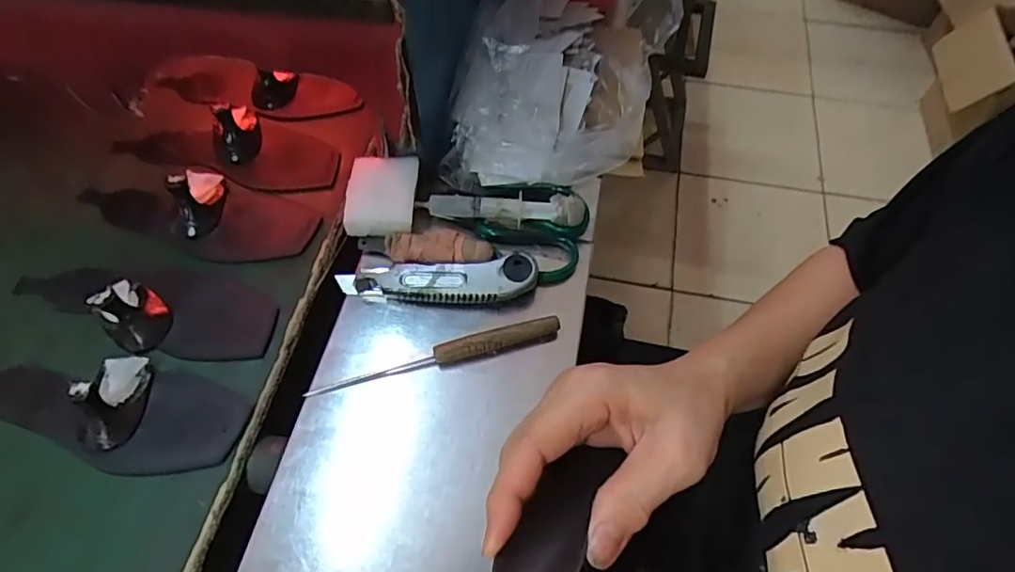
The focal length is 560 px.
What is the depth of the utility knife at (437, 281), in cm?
46.0
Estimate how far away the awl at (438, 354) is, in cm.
43.2
